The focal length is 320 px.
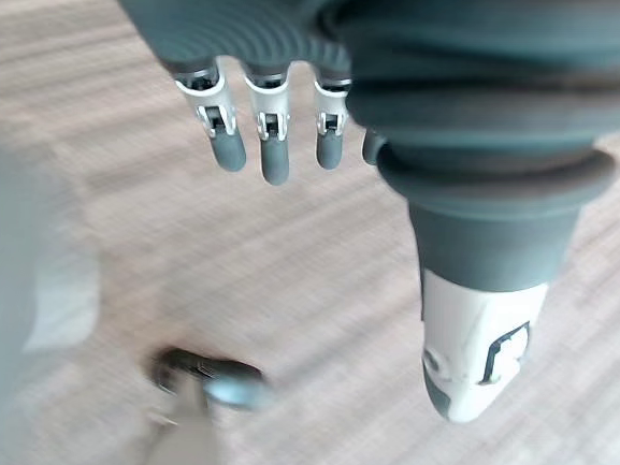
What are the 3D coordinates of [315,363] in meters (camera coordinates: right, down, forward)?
(0.010, 0.254, 0.630)

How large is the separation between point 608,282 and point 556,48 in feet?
3.86

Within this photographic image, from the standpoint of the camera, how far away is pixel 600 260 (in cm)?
89.7

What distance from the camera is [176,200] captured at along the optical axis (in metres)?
0.58

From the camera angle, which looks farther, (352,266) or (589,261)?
(589,261)

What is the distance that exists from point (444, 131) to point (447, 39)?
0.02 m

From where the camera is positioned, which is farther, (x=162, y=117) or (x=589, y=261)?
(x=589, y=261)

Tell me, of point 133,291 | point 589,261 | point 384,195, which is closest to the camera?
point 133,291

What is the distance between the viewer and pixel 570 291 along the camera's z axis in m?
0.85

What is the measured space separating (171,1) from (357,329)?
2.076 ft

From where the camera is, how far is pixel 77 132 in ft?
1.79

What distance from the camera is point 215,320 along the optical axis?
1.919 ft

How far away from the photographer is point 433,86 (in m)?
0.09

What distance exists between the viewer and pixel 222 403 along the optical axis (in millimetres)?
572

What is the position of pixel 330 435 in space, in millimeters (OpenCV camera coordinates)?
(39, 394, 628)

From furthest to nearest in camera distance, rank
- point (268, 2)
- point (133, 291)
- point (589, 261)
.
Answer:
point (589, 261)
point (133, 291)
point (268, 2)

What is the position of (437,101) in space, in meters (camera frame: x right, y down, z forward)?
(0.036, -0.037, 0.092)

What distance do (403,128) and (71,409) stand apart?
644 millimetres

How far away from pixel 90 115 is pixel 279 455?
0.67 meters

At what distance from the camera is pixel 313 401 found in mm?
623

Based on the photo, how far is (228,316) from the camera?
59.2 cm

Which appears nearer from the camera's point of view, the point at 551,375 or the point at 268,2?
the point at 268,2
